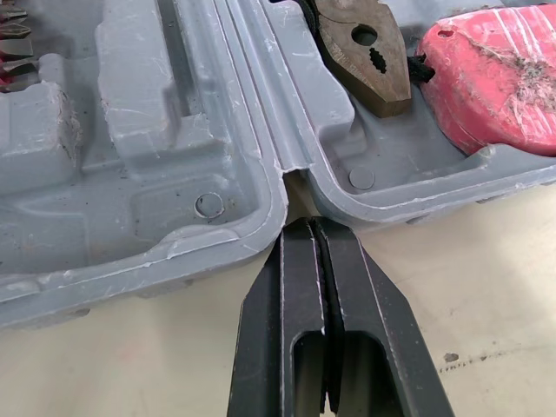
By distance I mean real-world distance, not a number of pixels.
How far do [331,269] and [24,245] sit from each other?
0.273 feet

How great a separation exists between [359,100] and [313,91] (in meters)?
0.019

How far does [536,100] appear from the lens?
0.103 metres

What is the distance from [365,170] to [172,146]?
0.059 metres

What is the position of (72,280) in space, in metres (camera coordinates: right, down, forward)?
(-0.044, 0.015, 0.072)

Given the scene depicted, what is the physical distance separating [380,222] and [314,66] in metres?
0.054

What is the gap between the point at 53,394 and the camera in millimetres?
87

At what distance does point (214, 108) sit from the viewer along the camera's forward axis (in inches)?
4.10

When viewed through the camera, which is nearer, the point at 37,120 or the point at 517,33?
the point at 37,120

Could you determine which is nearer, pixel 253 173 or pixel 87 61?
pixel 253 173

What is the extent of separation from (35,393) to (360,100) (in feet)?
0.408

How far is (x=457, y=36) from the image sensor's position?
112 millimetres

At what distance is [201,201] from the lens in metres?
0.101

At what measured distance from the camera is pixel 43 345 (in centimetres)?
8.8

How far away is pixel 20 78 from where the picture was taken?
0.103 metres

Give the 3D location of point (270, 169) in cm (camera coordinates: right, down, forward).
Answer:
(-0.2, -1.0, 8.7)

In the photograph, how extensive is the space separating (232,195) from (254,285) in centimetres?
3.8

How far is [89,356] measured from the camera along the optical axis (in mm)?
89

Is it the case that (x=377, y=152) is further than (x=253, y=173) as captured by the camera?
Yes

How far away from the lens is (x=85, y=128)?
10.2 cm

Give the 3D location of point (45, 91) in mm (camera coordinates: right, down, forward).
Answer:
(-65, -32, 94)
